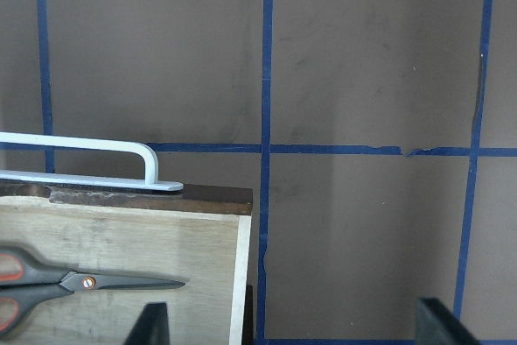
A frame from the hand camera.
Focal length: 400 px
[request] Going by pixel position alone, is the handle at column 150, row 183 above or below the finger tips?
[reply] Above.
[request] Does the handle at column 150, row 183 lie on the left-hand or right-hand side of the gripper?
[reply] Left.
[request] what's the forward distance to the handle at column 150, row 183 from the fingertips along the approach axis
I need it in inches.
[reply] Approx. 5.8 in.
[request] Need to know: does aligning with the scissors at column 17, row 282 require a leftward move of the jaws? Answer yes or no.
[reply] Yes.
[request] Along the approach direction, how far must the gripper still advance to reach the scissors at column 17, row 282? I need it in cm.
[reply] Approx. 17.6 cm.
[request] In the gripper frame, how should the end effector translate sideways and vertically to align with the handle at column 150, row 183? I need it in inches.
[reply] Left 3.7 in, up 1.1 in.
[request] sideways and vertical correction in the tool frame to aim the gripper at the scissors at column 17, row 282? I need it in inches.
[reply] Left 8.5 in, down 2.4 in.
